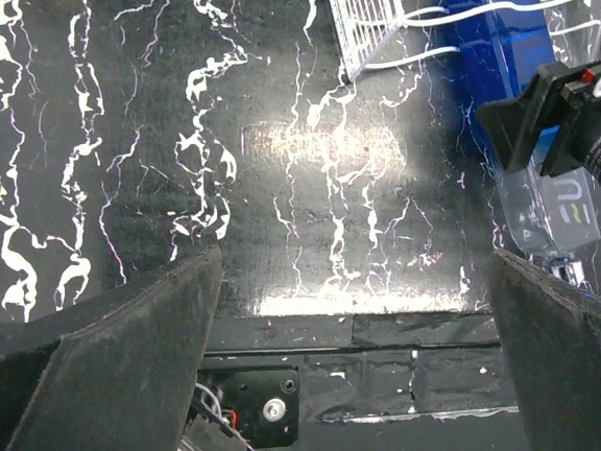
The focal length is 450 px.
In the gripper's forward direction, the gap from the tips to the bottle @ (505,45) measures 27 centimeters.
Measured sideways from the fingers, the position of the bottle @ (505,45) is 13 centimeters right.
